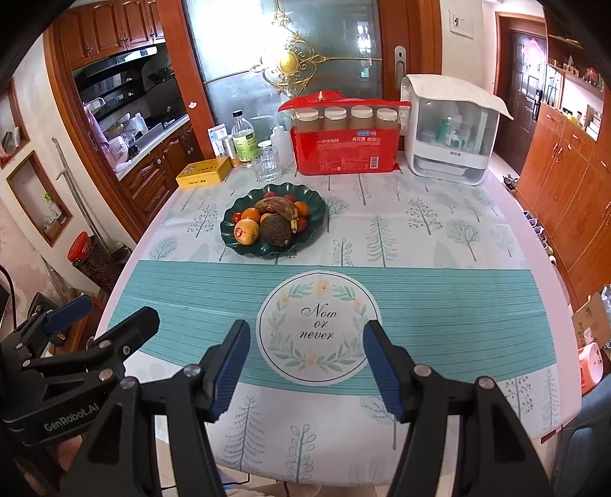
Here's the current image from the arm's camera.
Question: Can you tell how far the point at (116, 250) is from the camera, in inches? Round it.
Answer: The estimated depth of the point at (116, 250) from the camera is 49 in.

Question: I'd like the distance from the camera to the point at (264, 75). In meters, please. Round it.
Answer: In this image, the depth of the point at (264, 75) is roughly 0.57 m.

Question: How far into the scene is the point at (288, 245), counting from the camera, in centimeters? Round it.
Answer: From the lens, the point at (288, 245) is about 46 cm away.

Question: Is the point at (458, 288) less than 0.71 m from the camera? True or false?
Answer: True.

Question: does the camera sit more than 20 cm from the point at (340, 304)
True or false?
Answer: True.

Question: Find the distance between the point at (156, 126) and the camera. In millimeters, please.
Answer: The camera sees the point at (156, 126) at a depth of 1307 mm.

